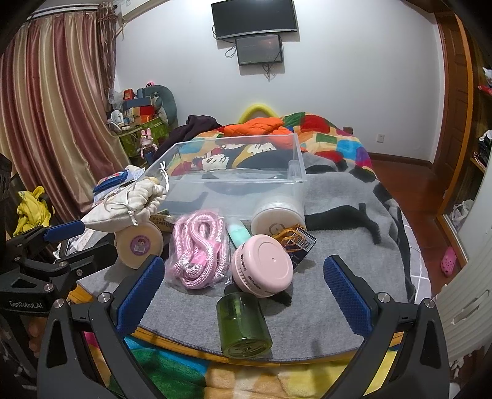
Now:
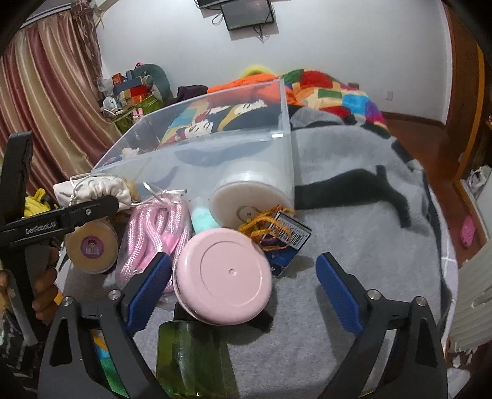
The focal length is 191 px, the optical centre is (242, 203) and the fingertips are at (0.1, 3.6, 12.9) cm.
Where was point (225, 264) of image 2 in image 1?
[269, 255]
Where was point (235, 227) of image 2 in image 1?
[270, 235]
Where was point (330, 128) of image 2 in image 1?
[326, 174]
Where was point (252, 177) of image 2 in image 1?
[283, 205]
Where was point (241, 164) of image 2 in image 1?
[274, 197]
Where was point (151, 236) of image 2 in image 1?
[201, 241]
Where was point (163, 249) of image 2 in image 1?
[212, 251]
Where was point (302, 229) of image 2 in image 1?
[311, 239]
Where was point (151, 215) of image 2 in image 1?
[195, 226]
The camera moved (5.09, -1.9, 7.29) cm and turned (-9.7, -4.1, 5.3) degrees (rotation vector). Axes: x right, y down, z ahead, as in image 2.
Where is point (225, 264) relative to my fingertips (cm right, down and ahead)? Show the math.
In image 1: (269, 255)
Lens distortion: small
With the camera's turn undone = (269, 255) rotated by (9.7, 4.1, -5.3) degrees = (285, 219)
Disparity in x = 285 - 225 = 60 px
Pixels from centre = 285 - 242 = 43 px
Depth = (focal length × move right - pixels from centre × move ahead) / disparity = (191 × 5.09 - 43 × 7.29) / 60 = (972.19 - 313.47) / 60 = 658.72 / 60 = 11.0 cm
Right of the camera = (x - centre x) × depth / focal length = (225 - 242) × 11.0 / 191 = -1.0 cm
Down from the camera = (y - centre y) × depth / focal length = (264 - 203) × 11.0 / 191 = 3.5 cm
Offset = (right, down, depth) - fingertips = (-1.0, 3.5, 11.0) - (0.1, 3.6, 12.9) = (-1.1, -0.1, -1.9) cm
Would closing now pinch that exact spot? yes
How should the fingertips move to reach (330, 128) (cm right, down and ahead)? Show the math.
In image 1: (326, 174)
Lens distortion: too large to triangulate
Depth ≈ 21.6 cm
Right of the camera ≈ 11.5 cm
Down from the camera ≈ -9.8 cm
Offset = (right, down, depth) - fingertips = (11.5, -9.8, 21.6) - (0.1, 3.6, 12.9) = (11.4, -13.4, 8.7) cm
Would closing now pinch that exact spot? no
